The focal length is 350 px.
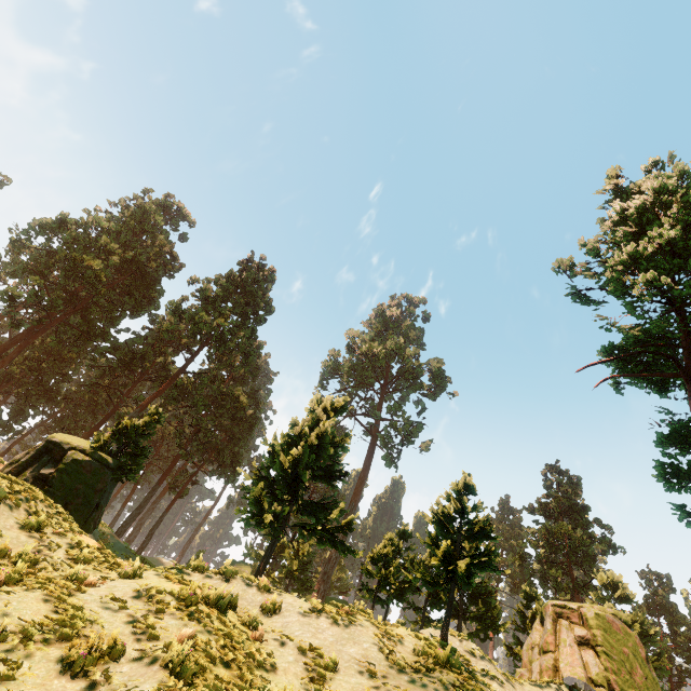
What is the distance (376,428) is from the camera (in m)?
53.7

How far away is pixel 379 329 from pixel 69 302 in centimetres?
4254

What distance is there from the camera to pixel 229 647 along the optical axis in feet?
24.4

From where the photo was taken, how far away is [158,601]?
7.87 m

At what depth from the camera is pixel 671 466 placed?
1177 cm

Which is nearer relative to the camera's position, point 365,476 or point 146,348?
point 146,348

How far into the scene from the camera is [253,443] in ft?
234

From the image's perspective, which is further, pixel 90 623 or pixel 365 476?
pixel 365 476

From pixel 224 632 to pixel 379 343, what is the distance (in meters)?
51.9

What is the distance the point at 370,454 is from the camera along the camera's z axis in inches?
2003

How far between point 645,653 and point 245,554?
1393 inches

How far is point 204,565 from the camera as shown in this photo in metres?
11.4

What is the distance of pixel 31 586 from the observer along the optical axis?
6977mm

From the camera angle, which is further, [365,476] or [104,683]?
[365,476]

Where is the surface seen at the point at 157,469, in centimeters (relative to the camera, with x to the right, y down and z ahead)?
(-3766, 2471, 6906)

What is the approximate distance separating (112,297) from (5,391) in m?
18.9

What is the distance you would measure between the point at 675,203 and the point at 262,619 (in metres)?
20.3

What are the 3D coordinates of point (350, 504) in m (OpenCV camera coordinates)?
(0.66, 21.49, 46.62)

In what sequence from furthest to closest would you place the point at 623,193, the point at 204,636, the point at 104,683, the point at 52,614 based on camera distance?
1. the point at 623,193
2. the point at 204,636
3. the point at 52,614
4. the point at 104,683

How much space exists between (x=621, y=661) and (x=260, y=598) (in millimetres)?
16874

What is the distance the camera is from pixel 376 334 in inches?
2569

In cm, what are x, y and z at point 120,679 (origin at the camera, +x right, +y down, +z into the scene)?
(-356, 528, 546)

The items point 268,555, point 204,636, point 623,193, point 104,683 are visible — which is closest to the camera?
point 104,683
